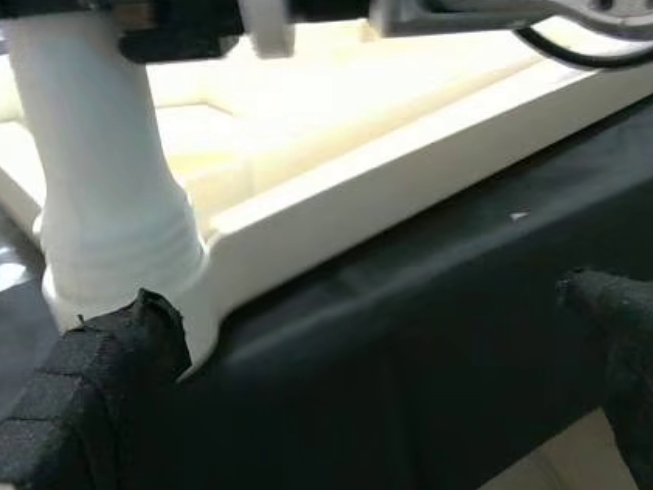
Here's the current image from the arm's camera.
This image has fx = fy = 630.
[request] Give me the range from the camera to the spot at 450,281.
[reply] Maybe 23.9 centimetres.
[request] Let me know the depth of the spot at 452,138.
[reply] Its depth is about 28.2 centimetres.
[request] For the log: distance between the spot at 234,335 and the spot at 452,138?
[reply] Close to 13.5 centimetres.
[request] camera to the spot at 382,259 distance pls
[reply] Approximately 25.2 centimetres.
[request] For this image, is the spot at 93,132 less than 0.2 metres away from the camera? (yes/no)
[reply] yes
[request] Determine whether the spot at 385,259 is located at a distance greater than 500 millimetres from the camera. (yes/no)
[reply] no
